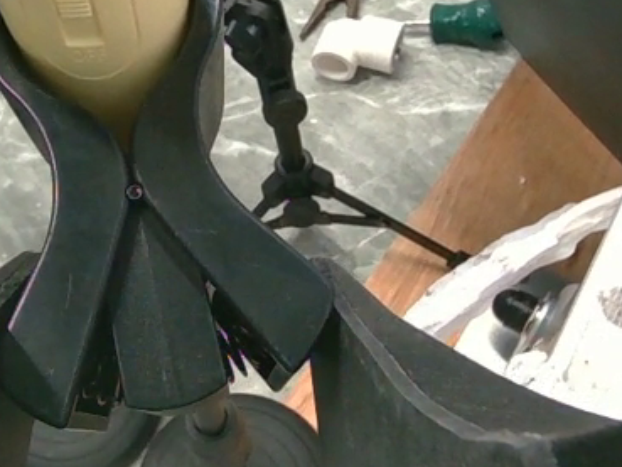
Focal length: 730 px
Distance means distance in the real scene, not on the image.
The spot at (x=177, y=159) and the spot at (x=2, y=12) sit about 0.04 m from each other.
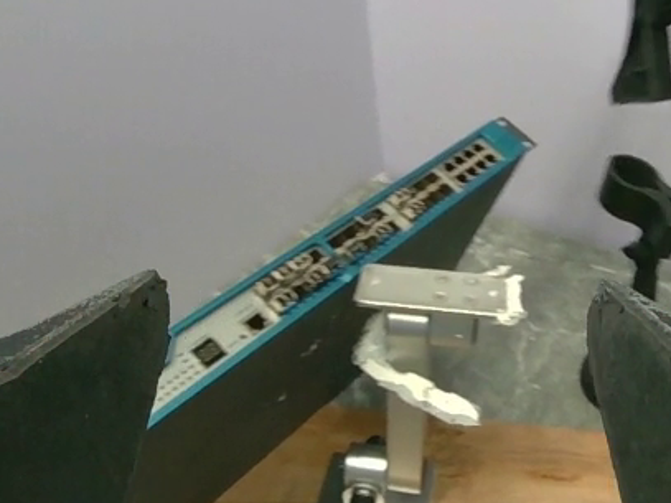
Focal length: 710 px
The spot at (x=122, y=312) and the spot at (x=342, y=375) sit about 0.59 m from each other.
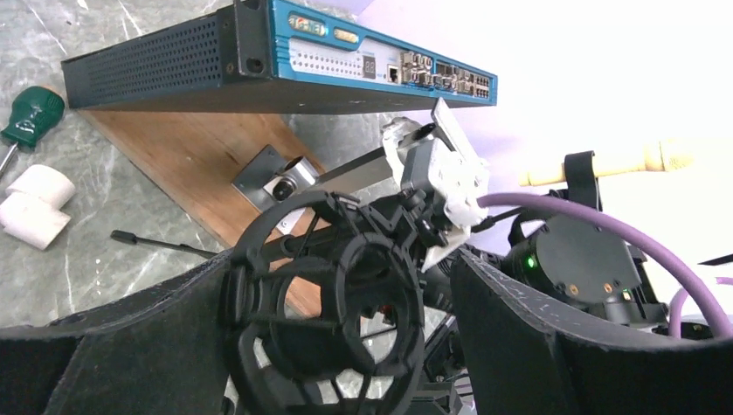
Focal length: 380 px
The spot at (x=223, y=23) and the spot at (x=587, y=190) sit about 0.55 m from each other.
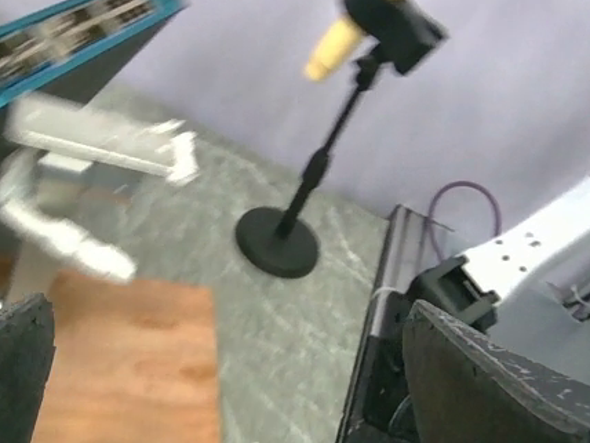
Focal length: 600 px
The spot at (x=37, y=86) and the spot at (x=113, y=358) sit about 0.27 m from each other.
